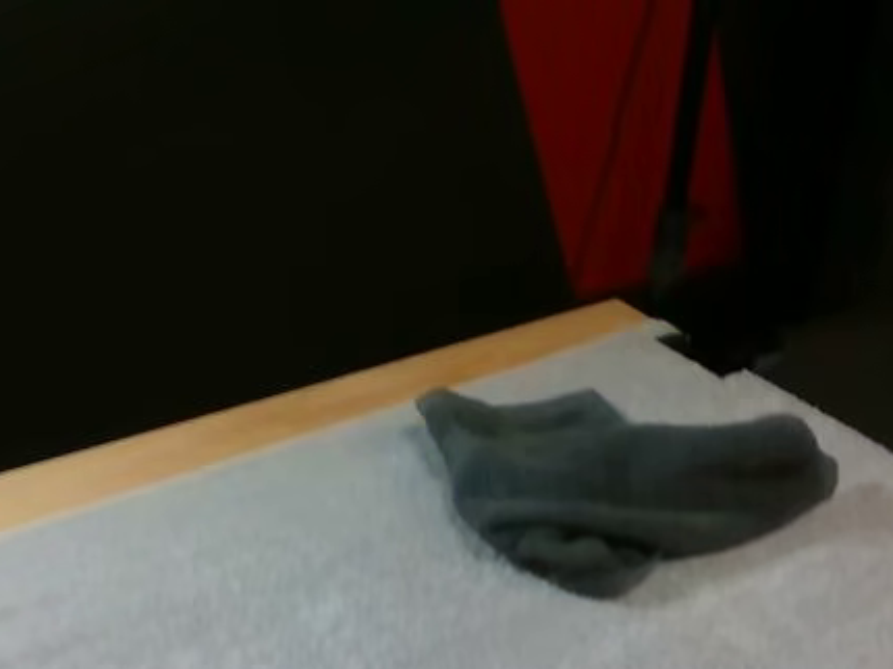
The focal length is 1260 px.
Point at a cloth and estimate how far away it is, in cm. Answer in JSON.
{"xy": [586, 497], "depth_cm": 65.7}
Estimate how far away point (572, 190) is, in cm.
120.3
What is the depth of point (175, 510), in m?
0.674
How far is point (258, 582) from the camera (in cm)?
62.1
